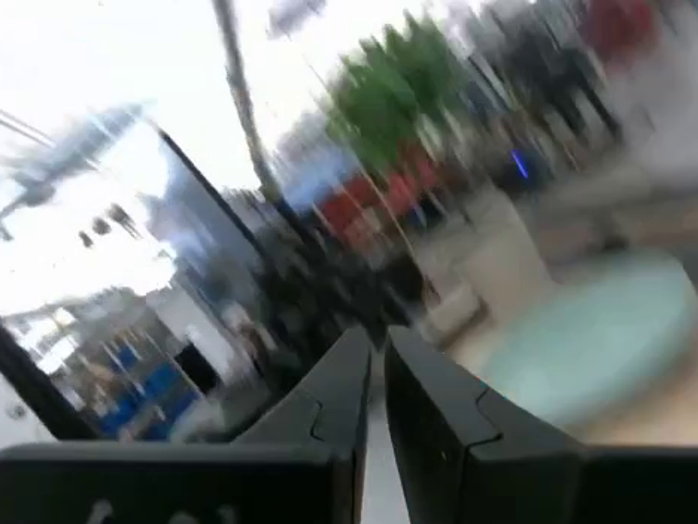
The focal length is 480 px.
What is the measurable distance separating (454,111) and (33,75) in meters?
3.067

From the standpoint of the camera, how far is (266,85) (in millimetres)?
3545

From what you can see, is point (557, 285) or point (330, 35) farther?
point (330, 35)

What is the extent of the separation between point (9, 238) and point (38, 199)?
35.9 cm

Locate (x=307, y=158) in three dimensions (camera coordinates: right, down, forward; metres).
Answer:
(-0.262, -0.649, 3.048)

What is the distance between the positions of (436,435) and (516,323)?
2.246 feet

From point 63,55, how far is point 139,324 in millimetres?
2090

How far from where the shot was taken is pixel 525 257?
717mm

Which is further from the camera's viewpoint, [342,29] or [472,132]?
[342,29]

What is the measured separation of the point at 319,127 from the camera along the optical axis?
3027 mm

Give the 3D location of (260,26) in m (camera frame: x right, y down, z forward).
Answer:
(-0.654, -1.731, 3.517)

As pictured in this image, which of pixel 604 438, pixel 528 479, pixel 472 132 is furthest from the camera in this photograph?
pixel 472 132

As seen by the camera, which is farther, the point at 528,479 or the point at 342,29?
the point at 342,29

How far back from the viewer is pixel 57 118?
352.7 centimetres

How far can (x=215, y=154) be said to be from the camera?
3.653 meters

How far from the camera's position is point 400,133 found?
3.015 metres

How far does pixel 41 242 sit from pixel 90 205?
1.513ft

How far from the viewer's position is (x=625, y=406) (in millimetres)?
447

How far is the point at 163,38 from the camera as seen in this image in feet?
11.817

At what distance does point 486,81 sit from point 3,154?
136.84 inches

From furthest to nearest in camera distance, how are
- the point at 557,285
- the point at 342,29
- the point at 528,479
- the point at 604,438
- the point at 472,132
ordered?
the point at 342,29 → the point at 472,132 → the point at 557,285 → the point at 604,438 → the point at 528,479

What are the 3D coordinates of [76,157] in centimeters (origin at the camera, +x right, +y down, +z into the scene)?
(-206.7, -79.3, 356.6)

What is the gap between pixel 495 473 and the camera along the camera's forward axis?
0.180 ft
